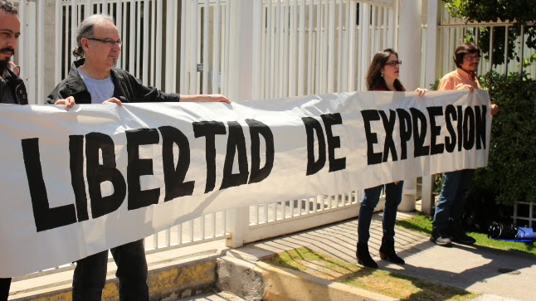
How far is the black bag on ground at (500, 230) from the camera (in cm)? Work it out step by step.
Edges: (488, 229), (517, 233)
Physical span: about 30.5 cm
Apparent span = sqrt((517 - 488)^2 + (233 - 229)^2) = 29 px
Focal length: about 670 px
Depth = focal length * physical span / apparent span = 670 * 30.5 / 29 = 704.7 cm
